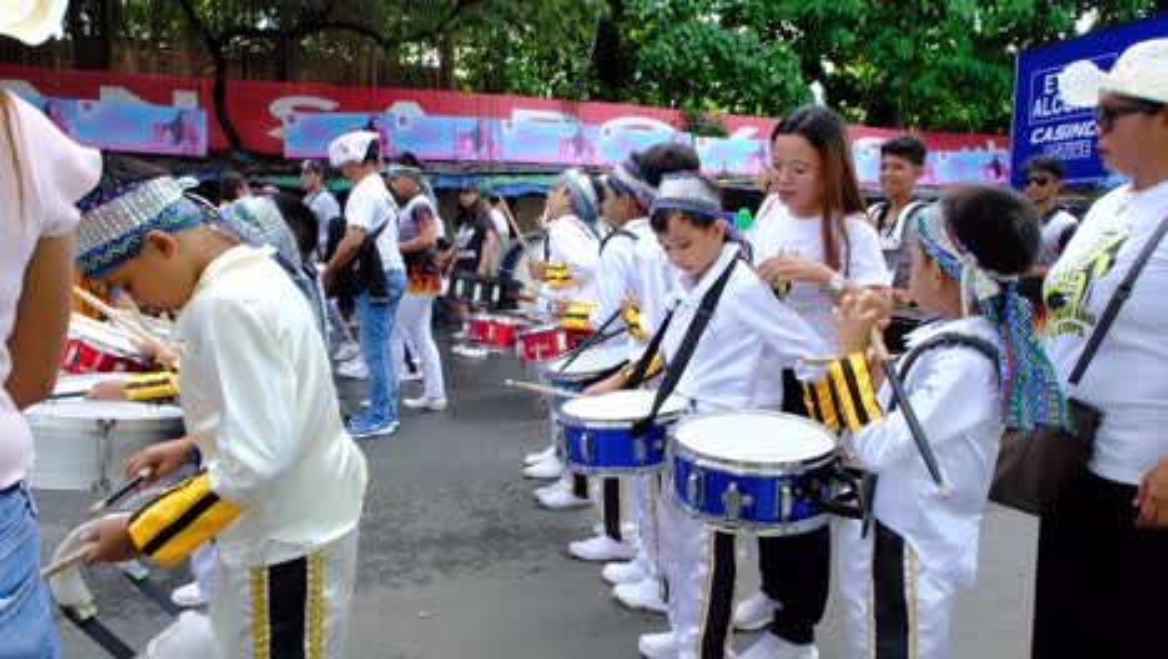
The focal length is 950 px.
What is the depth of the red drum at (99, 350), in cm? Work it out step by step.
Edges: (61, 360), (150, 360)
Actual size ≈ 31.2 cm
Apparent size = 150 - 61 = 89 px
Depth = focal length × actual size / apparent size = 950 × 31.2 / 89 = 333.0 cm
